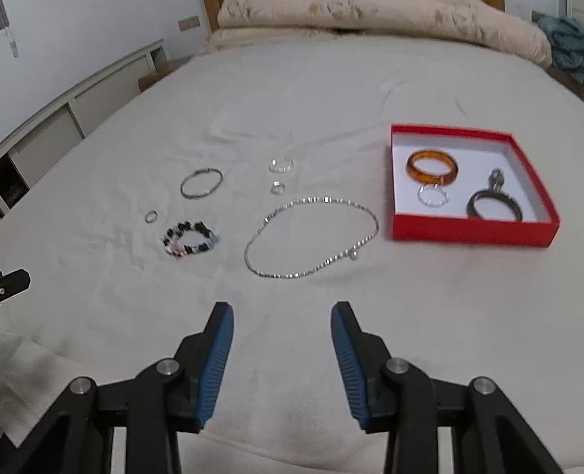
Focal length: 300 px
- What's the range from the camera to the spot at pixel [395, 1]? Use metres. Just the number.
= 0.963
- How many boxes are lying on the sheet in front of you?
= One
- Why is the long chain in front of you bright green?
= The long chain isn't green; it's silvery grey.
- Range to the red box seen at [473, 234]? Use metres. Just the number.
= 0.279
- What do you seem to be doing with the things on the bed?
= Sorting jewelry into a box
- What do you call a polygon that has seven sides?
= A polygon with seven sides is called a heptagon.
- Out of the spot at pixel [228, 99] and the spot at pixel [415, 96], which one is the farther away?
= spot at pixel [228, 99]
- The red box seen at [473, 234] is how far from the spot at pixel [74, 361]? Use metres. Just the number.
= 0.463
